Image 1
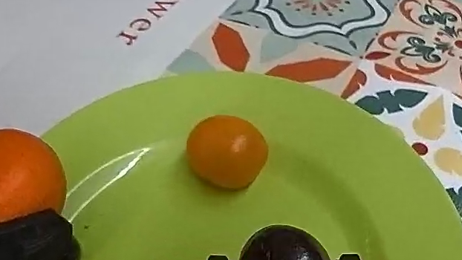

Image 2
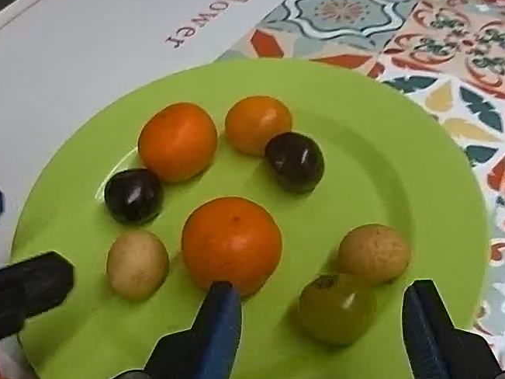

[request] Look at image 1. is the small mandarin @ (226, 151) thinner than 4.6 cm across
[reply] Yep.
